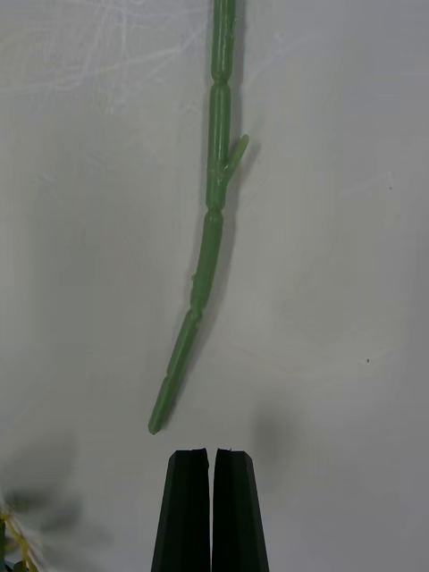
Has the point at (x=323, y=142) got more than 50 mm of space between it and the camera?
Yep

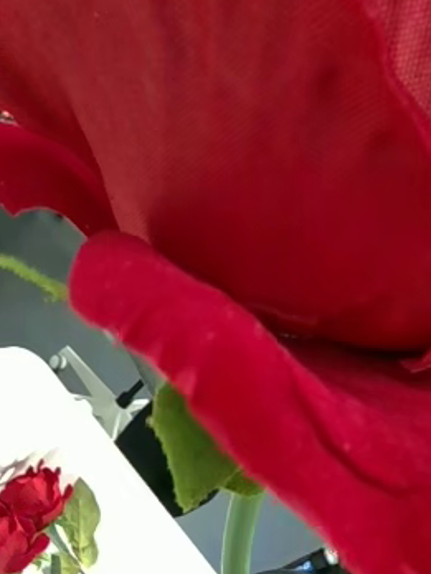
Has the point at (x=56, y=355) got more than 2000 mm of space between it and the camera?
Yep

